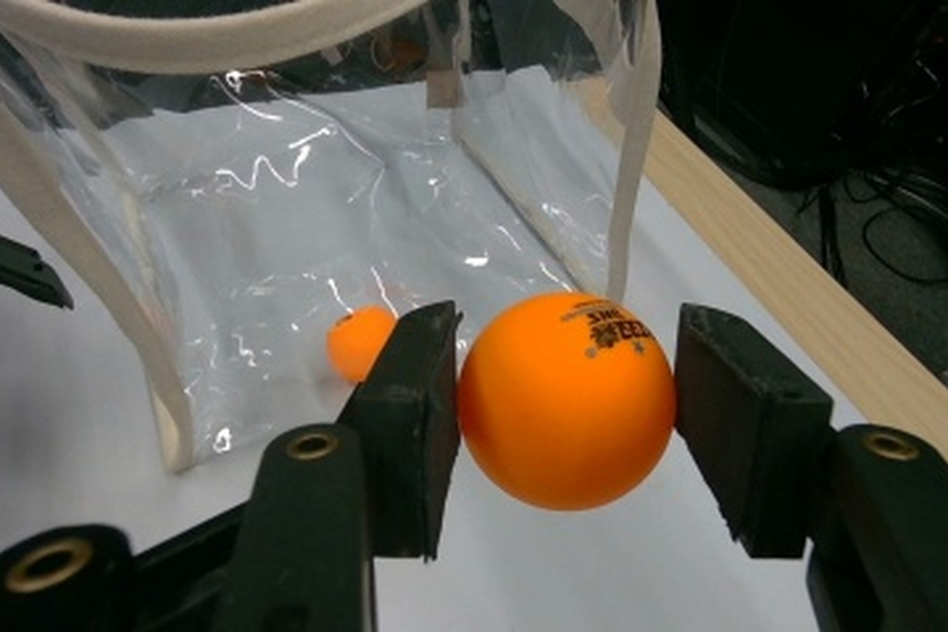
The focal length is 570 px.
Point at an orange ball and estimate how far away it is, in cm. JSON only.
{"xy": [564, 377], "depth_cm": 7.8}
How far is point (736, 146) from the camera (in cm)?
157.2
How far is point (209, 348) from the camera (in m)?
0.302
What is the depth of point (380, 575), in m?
0.245
